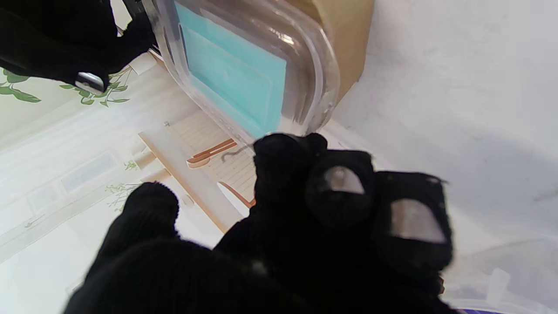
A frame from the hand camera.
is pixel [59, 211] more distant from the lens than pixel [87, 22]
yes

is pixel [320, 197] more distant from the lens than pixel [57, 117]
no

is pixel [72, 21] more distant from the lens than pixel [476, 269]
no

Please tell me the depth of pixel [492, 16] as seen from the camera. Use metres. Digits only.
0.118

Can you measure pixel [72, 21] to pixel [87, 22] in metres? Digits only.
0.008

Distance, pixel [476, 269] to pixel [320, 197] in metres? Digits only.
0.290

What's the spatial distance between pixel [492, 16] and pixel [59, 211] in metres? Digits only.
0.651

